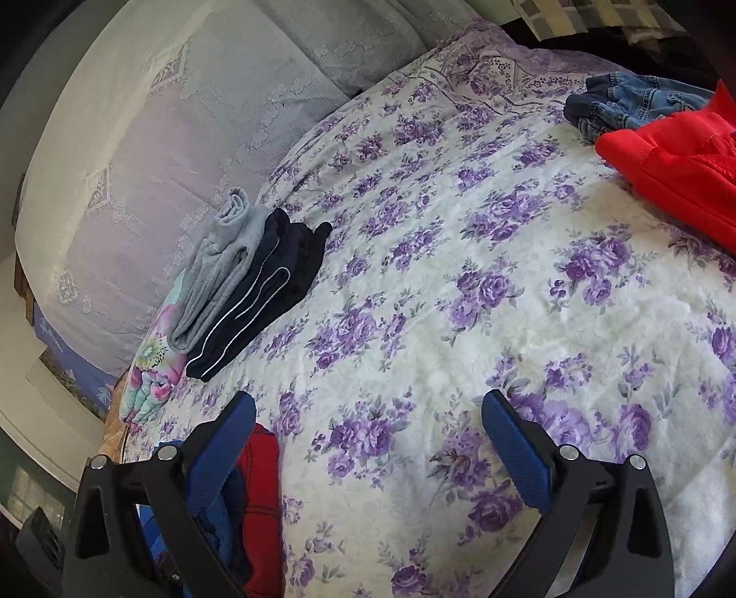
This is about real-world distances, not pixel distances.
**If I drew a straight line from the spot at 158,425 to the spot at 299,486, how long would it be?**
469 mm

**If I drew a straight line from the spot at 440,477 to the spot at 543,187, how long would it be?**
213 mm

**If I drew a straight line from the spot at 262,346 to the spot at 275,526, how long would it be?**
221 mm

